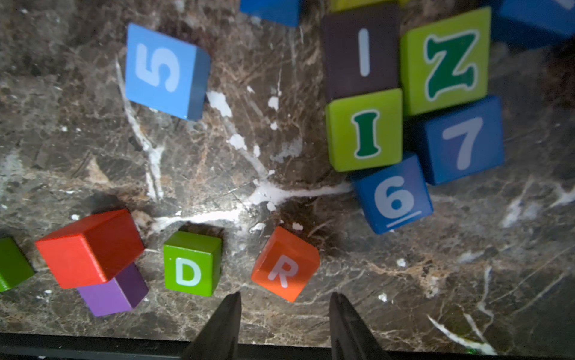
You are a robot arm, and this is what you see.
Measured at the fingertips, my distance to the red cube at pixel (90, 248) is 10 centimeters.
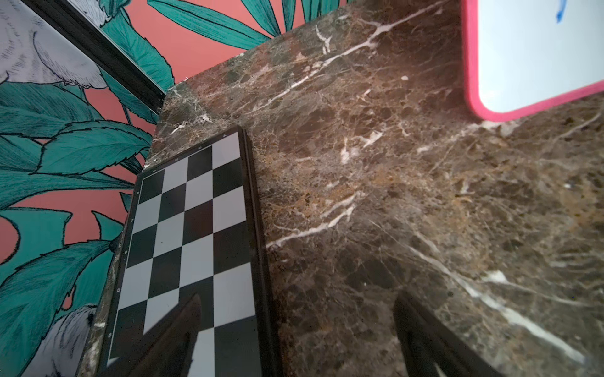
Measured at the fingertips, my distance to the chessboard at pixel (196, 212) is 14 centimeters.
